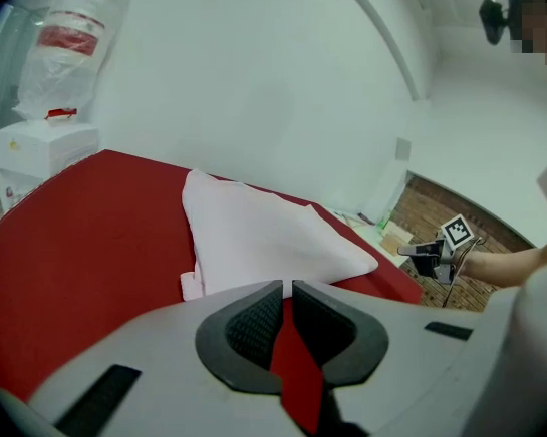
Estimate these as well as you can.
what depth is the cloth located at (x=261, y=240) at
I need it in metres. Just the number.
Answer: 0.339
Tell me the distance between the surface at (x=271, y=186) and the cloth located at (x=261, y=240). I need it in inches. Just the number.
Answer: 20.5
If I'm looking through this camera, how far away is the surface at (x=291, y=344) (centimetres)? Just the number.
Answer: 16.6
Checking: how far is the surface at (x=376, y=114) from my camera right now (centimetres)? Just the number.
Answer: 82.2
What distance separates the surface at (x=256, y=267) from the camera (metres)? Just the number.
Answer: 0.261
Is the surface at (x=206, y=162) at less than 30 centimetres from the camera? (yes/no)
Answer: no
